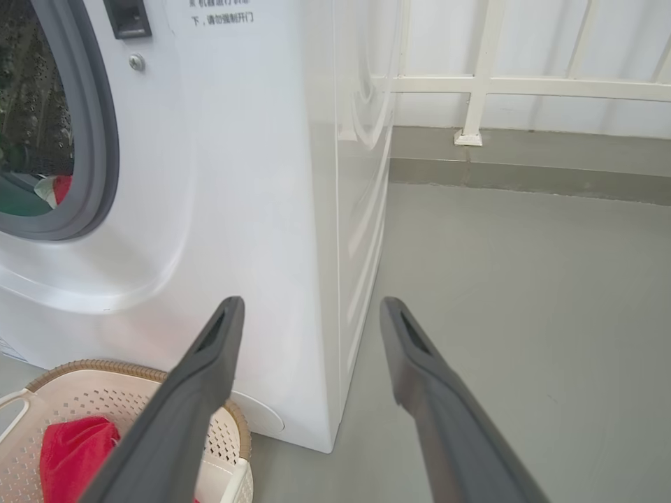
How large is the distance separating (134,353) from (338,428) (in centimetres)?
26.6

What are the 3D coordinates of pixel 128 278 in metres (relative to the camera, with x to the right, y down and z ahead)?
(-0.198, 0.025, 0.306)

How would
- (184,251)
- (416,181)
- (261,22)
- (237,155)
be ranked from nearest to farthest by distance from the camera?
(261,22), (237,155), (184,251), (416,181)

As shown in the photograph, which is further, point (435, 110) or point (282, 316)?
point (435, 110)

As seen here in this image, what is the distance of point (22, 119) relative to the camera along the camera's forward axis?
1.612 ft

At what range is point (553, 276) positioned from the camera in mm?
721

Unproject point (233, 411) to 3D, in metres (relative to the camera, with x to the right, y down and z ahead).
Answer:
(-0.105, 0.167, 0.333)

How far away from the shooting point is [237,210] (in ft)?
0.678

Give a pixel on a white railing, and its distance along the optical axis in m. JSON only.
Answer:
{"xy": [553, 84], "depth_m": 0.974}

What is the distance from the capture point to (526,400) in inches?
19.63

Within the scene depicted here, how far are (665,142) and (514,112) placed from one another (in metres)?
0.428

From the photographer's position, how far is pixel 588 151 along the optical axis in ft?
3.328

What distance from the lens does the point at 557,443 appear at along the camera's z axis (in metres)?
0.449

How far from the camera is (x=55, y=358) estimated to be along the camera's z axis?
0.454 m

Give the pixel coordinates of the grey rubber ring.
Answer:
[98, 140]

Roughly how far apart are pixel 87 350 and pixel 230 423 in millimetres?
222

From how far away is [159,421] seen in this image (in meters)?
0.060

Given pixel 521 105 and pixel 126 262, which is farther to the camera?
pixel 521 105

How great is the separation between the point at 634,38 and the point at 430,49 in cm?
49.6
